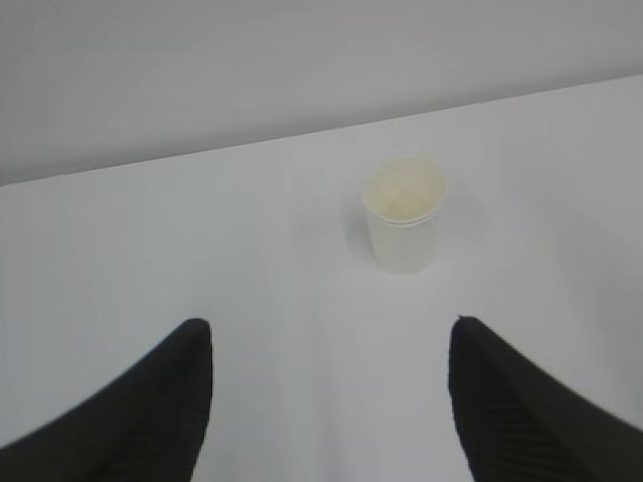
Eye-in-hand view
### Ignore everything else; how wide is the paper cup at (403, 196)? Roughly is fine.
5 centimeters

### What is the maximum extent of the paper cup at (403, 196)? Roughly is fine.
10 centimeters

